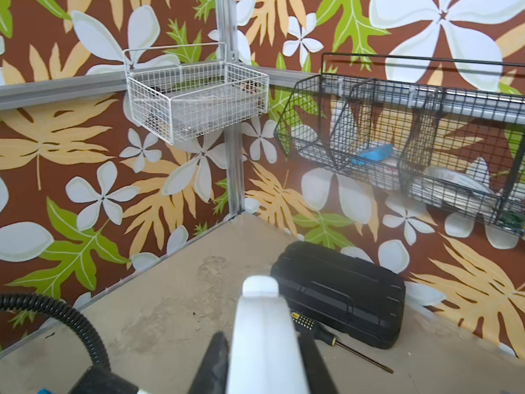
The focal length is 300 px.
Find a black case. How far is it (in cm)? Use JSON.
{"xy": [332, 286], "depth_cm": 55.6}
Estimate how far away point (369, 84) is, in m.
0.515
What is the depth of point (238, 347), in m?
0.080
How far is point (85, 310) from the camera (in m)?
0.611
